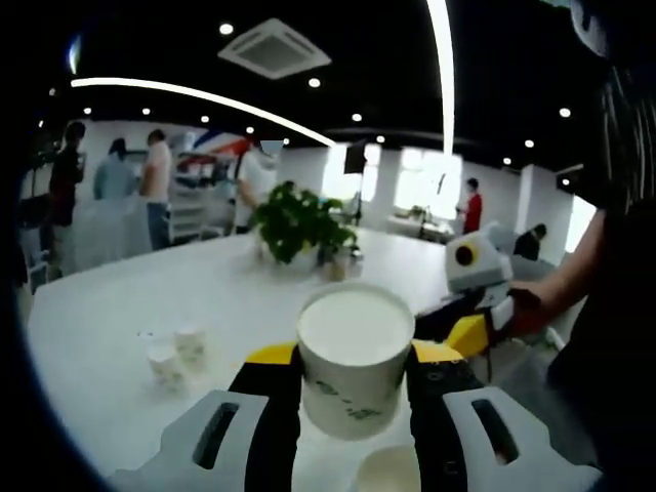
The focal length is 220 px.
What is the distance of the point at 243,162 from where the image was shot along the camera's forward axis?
4.329 ft

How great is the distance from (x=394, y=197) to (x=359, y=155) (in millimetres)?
3439

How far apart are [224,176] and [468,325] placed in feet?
17.48

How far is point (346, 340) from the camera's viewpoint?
8.5cm

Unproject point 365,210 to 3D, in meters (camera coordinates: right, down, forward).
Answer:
(0.448, -1.065, 5.689)

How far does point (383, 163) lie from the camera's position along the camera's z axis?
211.53 inches

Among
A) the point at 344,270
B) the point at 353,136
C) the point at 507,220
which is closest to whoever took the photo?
the point at 344,270

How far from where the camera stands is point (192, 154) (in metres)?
3.68

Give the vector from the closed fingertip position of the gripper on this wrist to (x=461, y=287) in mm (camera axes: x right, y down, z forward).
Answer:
(141, -6, 114)

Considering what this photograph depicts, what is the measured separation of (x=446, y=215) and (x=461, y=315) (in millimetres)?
5211

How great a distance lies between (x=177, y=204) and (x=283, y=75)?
1.96 m

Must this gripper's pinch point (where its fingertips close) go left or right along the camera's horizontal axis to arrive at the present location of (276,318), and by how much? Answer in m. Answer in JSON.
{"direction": "left", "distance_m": 0.177}

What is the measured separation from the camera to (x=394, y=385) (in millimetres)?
87

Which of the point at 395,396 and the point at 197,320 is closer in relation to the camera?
the point at 395,396

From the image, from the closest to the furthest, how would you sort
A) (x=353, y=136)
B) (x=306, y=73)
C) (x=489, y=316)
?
(x=489, y=316) → (x=306, y=73) → (x=353, y=136)

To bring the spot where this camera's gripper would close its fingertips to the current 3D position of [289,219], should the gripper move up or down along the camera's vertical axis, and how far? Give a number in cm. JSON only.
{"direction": "up", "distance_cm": 14.7}

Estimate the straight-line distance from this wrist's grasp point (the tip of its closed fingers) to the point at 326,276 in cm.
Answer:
69.3

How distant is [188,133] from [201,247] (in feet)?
15.54

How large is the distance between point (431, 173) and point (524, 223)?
2.58m

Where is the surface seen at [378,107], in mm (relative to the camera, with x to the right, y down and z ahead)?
(587, -2793, 3544)

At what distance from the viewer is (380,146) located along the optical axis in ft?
17.52

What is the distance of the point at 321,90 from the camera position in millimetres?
3111

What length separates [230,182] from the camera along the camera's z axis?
4.13 metres

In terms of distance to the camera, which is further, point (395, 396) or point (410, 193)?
point (410, 193)

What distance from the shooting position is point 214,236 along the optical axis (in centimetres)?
171.5

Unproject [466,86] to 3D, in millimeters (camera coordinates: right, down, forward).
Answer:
(1705, -2367, 2116)

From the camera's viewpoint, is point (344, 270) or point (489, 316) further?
point (344, 270)
